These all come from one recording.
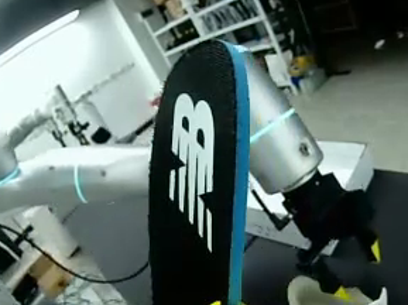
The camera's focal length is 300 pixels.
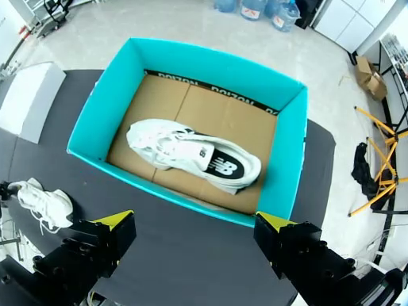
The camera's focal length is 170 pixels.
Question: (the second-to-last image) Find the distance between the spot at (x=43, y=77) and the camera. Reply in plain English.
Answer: About 4.16 meters from the camera.

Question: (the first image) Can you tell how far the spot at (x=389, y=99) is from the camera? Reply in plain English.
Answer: It's about 2.48 meters away.

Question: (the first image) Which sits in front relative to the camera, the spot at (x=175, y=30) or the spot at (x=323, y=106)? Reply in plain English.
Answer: It's the spot at (x=323, y=106).

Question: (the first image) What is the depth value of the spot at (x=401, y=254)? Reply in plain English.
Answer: Around 0.48 meters.

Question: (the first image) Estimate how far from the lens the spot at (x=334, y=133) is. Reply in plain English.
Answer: Somewhere near 2.45 meters.

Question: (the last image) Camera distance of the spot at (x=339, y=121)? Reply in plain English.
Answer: The camera is 1.32 meters from the spot at (x=339, y=121).

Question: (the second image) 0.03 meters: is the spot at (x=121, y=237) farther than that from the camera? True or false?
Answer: True

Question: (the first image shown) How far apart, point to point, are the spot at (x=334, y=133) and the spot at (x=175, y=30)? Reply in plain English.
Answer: roughly 3.50 meters

